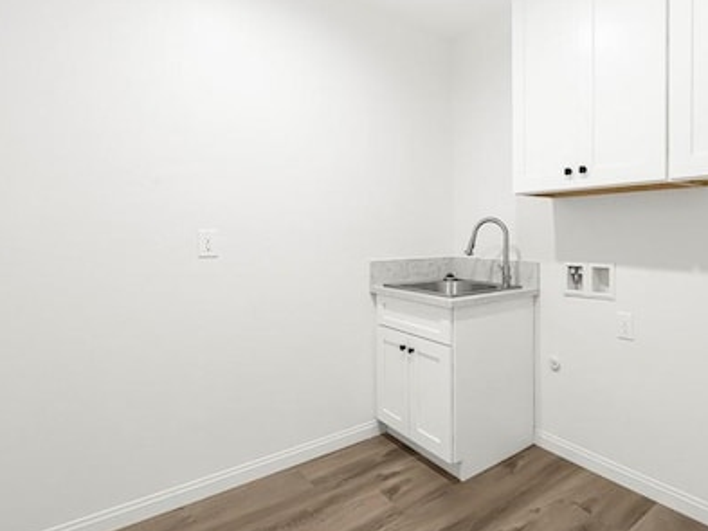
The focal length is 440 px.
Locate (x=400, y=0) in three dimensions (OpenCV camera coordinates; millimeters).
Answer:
(291, -1561, 2423)

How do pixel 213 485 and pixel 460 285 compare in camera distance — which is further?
pixel 460 285

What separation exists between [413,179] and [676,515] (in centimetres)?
212

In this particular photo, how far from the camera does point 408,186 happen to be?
107 inches

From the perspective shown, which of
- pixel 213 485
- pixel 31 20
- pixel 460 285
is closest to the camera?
pixel 31 20

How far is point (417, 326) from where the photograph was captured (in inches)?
89.9

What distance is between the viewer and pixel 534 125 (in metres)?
1.96

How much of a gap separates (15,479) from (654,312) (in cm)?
262

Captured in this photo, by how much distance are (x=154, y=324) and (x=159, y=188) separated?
0.59 m

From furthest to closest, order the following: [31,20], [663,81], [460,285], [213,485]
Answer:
[460,285] → [213,485] → [31,20] → [663,81]

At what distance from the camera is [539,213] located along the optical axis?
7.62 ft

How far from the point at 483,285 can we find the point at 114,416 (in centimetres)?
195

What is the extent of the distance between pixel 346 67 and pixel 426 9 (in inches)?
25.4

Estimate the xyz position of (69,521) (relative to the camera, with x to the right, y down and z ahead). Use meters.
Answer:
(-1.06, 0.97, 1.96)

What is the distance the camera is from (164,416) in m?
2.11

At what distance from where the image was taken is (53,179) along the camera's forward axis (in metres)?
1.82

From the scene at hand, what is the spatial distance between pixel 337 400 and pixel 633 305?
162 cm

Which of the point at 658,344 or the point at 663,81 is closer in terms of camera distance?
the point at 663,81

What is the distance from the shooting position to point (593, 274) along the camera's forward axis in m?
2.06

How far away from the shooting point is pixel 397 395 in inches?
97.2

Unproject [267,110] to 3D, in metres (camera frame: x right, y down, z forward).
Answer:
(-0.41, -0.79, 2.23)

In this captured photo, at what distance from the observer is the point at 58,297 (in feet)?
6.14

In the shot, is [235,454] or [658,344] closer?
[658,344]
